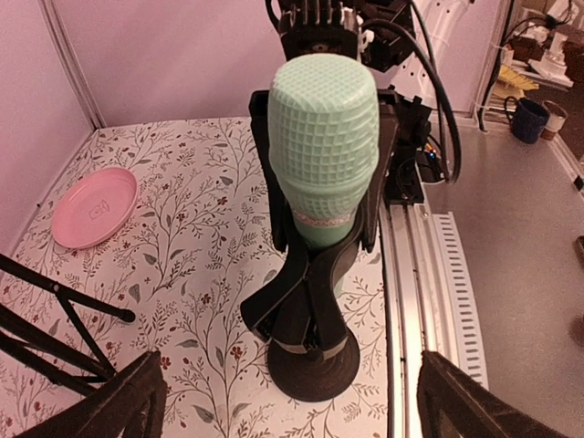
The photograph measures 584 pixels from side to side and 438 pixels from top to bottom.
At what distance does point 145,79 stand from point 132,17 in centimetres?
16.7

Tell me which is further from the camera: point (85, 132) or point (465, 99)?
point (85, 132)

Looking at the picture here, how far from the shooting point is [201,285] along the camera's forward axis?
1.377 ft

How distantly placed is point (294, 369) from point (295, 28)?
33.4 centimetres

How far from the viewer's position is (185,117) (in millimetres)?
754

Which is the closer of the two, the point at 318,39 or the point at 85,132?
the point at 318,39

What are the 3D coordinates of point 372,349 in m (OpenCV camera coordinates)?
(0.102, 0.165, 0.348)

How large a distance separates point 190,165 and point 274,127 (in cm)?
52.1

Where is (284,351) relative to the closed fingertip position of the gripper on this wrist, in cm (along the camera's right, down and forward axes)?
(-0.7, 10.8, 24.8)

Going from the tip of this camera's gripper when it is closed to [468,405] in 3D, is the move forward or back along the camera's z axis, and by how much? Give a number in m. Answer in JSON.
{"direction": "back", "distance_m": 0.035}

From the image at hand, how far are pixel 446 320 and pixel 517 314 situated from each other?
12.1 centimetres

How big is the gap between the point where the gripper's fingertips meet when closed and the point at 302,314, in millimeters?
49

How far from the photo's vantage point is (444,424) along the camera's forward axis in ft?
0.241

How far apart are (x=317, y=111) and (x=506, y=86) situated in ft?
3.063

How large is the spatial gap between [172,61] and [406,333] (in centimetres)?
71.6

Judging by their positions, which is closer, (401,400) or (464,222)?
(401,400)

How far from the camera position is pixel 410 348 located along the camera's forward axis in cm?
34.3

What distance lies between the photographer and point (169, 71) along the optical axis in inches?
25.76

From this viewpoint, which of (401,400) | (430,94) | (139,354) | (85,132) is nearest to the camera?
(401,400)

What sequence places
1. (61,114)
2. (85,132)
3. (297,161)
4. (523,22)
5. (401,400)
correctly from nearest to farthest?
1. (297,161)
2. (401,400)
3. (523,22)
4. (61,114)
5. (85,132)

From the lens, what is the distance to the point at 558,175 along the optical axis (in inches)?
20.56

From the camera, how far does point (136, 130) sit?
69.7cm

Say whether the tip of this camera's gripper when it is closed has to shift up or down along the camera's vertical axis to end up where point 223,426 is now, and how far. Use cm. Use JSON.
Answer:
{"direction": "down", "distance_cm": 19.1}

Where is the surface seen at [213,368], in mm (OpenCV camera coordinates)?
(-93, 188, 343)

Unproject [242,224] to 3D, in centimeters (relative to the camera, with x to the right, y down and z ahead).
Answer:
(-7.4, 1.4, 48.7)

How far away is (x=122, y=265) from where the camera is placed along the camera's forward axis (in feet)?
1.462

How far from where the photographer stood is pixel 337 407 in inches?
12.04
